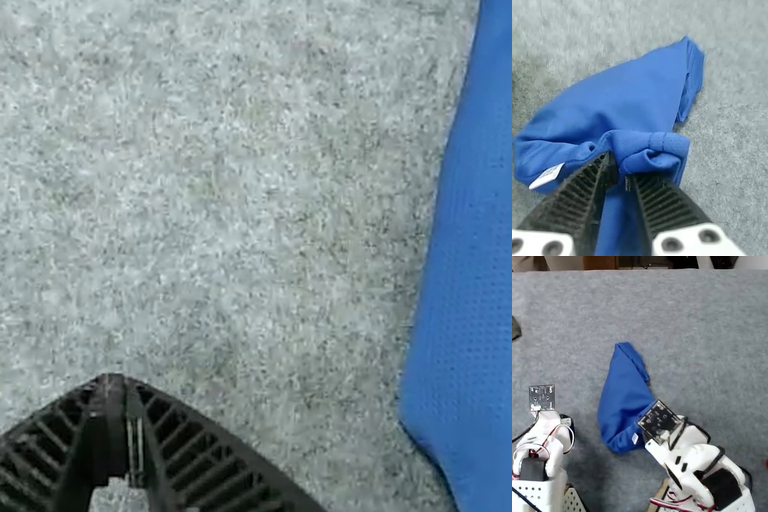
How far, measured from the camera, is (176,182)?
16.0cm

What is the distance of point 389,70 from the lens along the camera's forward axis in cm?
17.6

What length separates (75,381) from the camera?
143 mm

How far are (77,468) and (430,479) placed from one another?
0.079m

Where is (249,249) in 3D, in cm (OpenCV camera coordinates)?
(-0.2, -0.2, 15.8)

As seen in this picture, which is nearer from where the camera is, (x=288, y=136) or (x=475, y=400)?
(x=475, y=400)

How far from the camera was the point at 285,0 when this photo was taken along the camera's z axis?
0.177 metres

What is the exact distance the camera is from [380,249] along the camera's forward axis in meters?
0.163

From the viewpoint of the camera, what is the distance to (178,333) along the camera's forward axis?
0.150m

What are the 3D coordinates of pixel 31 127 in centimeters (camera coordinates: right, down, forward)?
(-5.2, -3.0, 15.8)

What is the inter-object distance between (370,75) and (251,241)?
52 mm

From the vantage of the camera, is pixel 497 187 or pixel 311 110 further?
pixel 311 110

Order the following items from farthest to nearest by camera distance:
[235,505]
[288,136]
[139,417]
[288,136], [139,417], [235,505]

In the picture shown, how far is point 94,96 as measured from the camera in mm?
163

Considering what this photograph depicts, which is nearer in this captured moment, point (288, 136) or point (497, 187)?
point (497, 187)

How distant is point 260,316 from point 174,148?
4.4 cm

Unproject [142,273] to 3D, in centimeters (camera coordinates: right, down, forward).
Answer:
(-2.5, 0.4, 15.2)

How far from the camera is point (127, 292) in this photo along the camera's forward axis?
0.151 meters

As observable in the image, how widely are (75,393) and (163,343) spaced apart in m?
0.033

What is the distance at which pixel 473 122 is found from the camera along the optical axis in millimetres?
143

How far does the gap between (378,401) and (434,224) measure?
39 mm

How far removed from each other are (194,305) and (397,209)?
0.052 metres

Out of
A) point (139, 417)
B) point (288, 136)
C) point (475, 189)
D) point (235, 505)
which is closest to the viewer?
point (235, 505)
